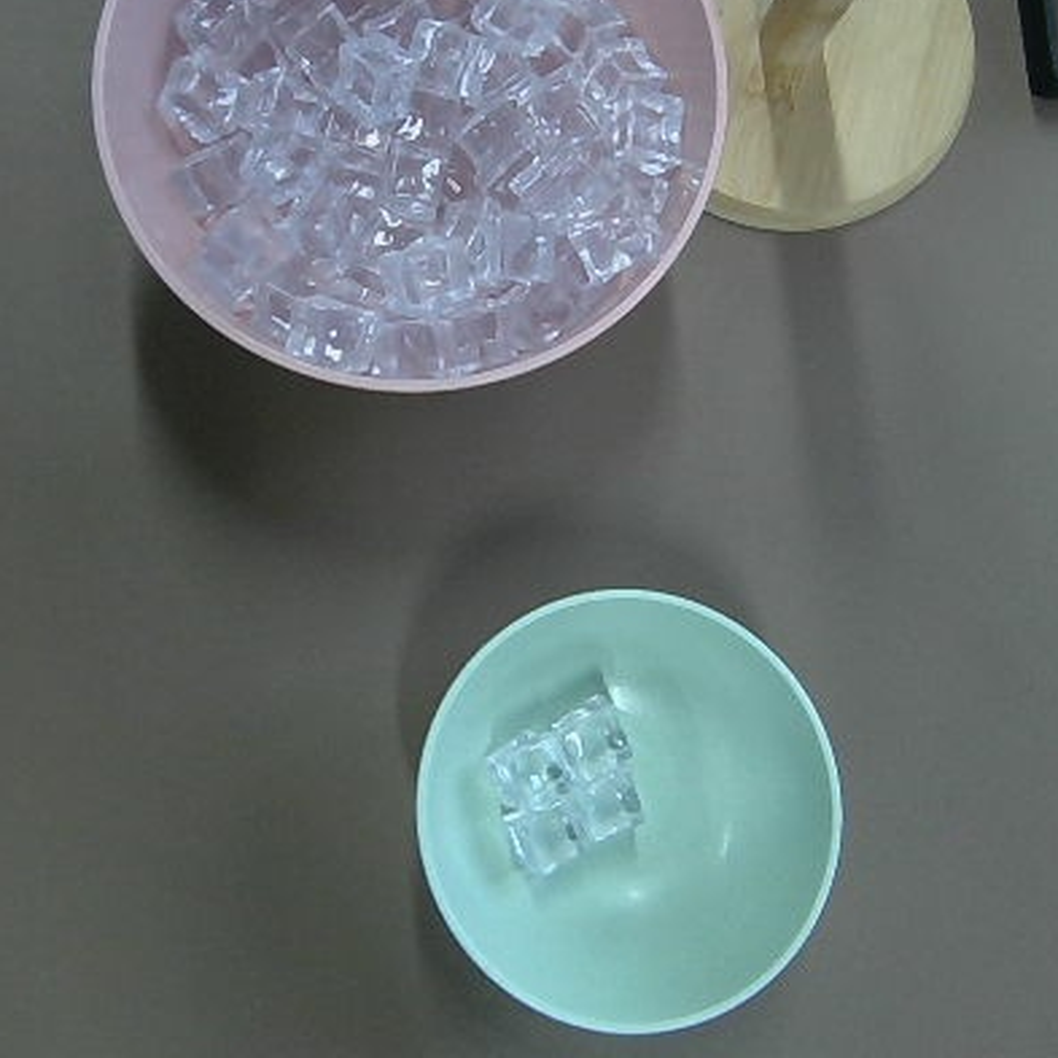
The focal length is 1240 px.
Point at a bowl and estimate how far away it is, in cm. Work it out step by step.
Location: (687, 911)
Endpoints: (418, 811), (841, 811)
Size in pixels = 841 - 418 = 423 px
Physical size ≈ 13.9 cm
Distance from the camera = focal length * physical size / size in pixels = 1240 * 13.9 / 423 = 40.7 cm
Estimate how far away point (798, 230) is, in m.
0.489
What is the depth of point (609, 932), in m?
0.442
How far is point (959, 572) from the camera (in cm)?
47.2
